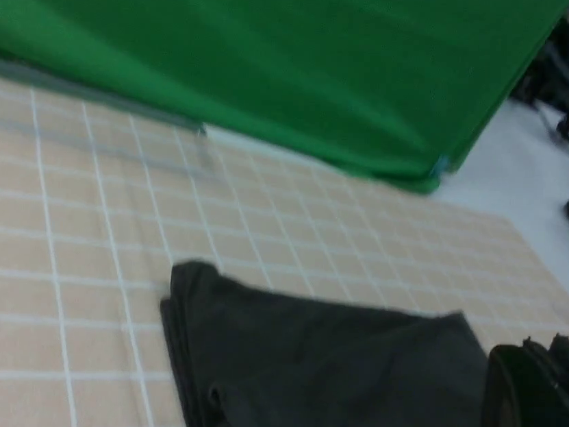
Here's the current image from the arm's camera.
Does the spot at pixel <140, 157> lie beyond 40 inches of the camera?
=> no
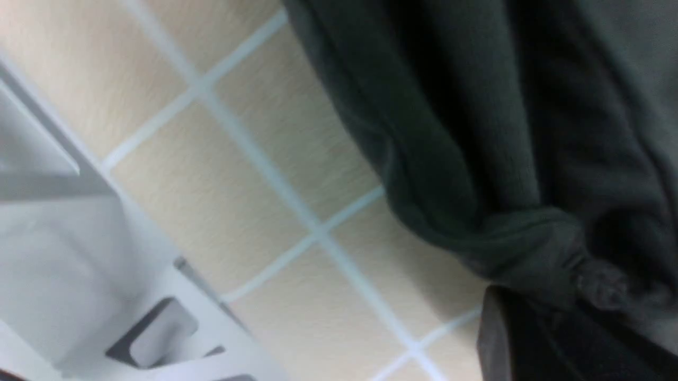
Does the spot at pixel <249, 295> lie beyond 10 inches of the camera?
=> no
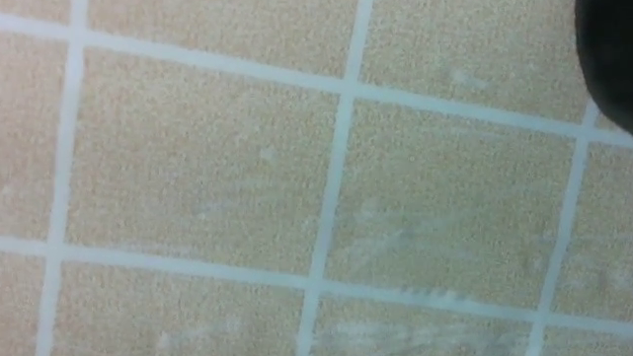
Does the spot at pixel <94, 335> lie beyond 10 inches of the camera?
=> no
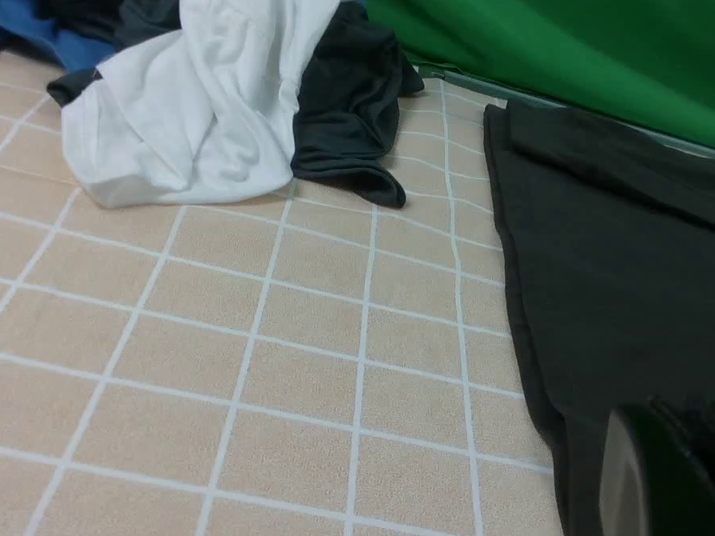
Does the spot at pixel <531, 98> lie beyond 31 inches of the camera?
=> no
